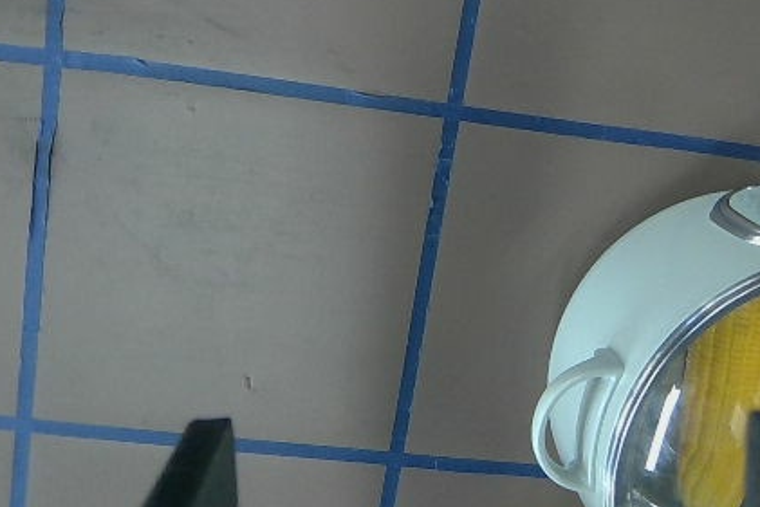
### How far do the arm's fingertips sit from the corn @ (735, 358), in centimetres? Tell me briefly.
Measured from the fingertips, the corn @ (735, 358) is 35.4 centimetres away.

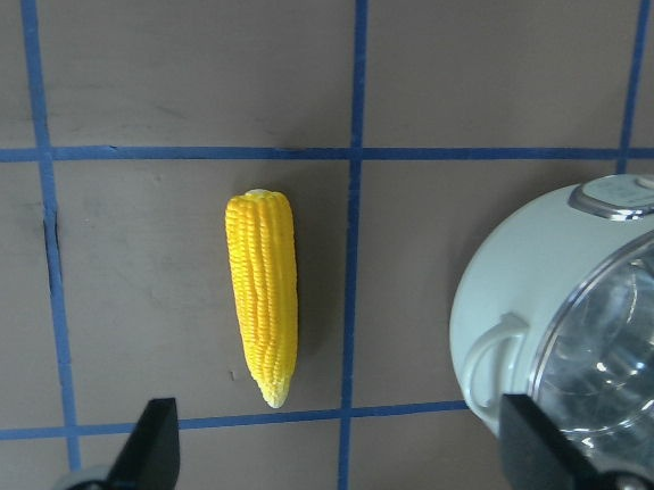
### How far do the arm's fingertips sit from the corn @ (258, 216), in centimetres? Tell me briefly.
Measured from the fingertips, the corn @ (258, 216) is 24.1 centimetres away.

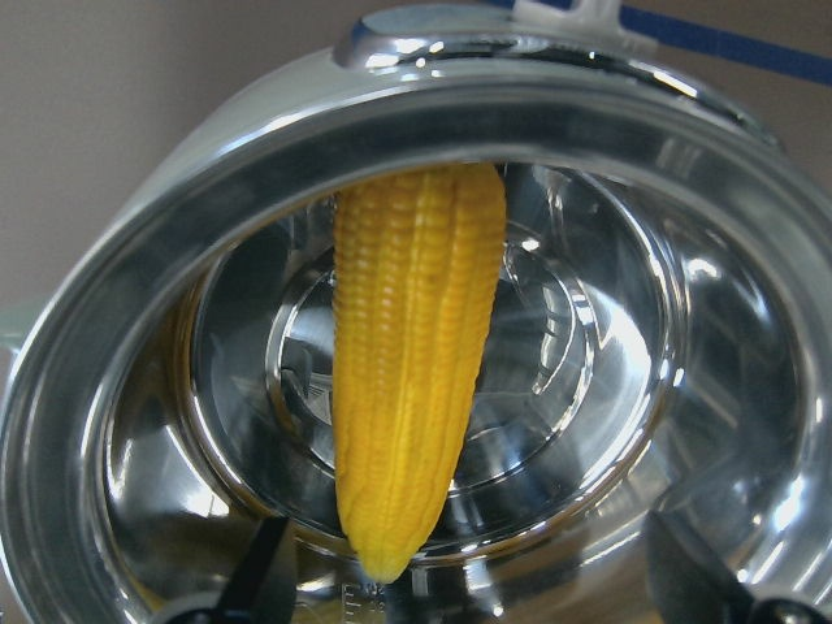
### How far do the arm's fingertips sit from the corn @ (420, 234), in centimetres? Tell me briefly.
Measured from the fingertips, the corn @ (420, 234) is 8.0 centimetres away.

